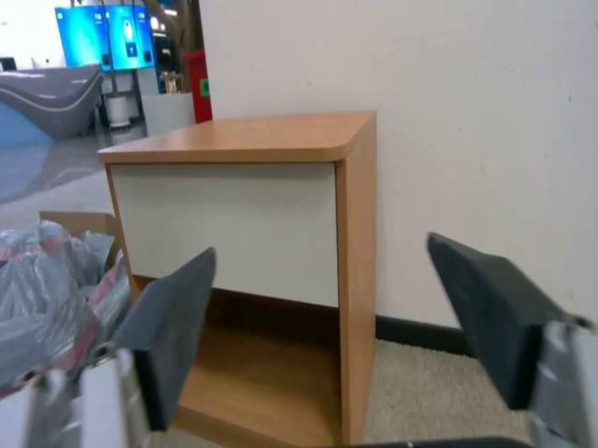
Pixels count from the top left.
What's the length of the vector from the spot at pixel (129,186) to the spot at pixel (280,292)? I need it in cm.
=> approximately 27.8 centimetres
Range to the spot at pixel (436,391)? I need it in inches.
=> approximately 27.2 inches
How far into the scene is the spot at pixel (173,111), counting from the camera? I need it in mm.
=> approximately 1112 millimetres
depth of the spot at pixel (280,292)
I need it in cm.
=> approximately 46.2 centimetres
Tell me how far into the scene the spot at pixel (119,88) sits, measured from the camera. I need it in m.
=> approximately 5.284 metres
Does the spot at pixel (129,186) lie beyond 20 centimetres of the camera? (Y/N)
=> Y
